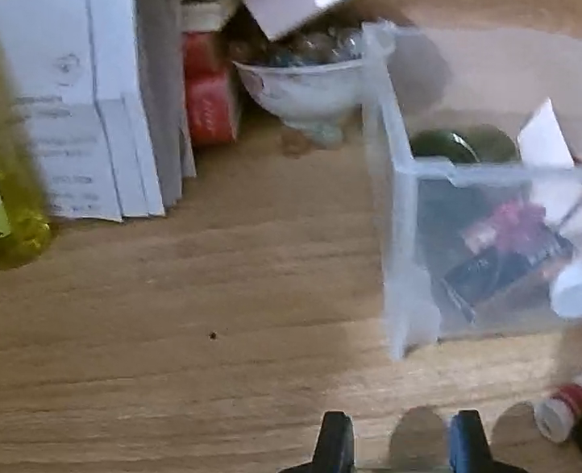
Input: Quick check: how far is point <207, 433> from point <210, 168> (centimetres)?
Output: 18.0cm
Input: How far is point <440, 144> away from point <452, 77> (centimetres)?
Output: 10.3cm
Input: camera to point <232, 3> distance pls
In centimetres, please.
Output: 27.2cm
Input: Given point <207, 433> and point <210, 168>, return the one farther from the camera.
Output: point <210, 168>
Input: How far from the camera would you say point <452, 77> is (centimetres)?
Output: 26.0cm
